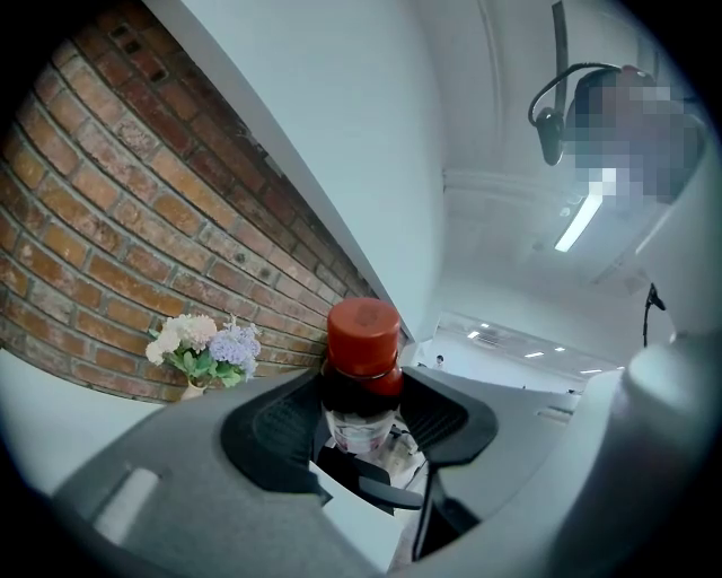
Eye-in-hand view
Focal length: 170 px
Question: how far apart the point at (469, 342) and the bottle at (362, 378)
Use metres. Roughly is fine.
Answer: 6.5

Question: how far apart the point at (425, 329) and the point at (481, 335)
Use metres. Roughly is fine.
Answer: 4.1

Question: how far apart the point at (232, 234) and the point at (308, 143)
Use metres. Roughly is fine.
Answer: 0.3

Question: how far apart the point at (316, 182) and the point at (501, 287)
Use metres. Roughly is fine.
Answer: 3.1

Question: The point at (308, 143) — depth in metres? Roughly is fine.
Answer: 0.3

Question: How much further from the camera does the point at (501, 287) appear to be than the bottle at (362, 378) in metres? Roughly is fine.
Answer: 2.2

Question: Looking at this photo, what's the depth of the point at (481, 335) in metres? Roughly is fine.
Answer: 5.0

Question: how far away is the point at (232, 234) from the camera in this shot
Use metres. Roughly is fine.
Answer: 0.3

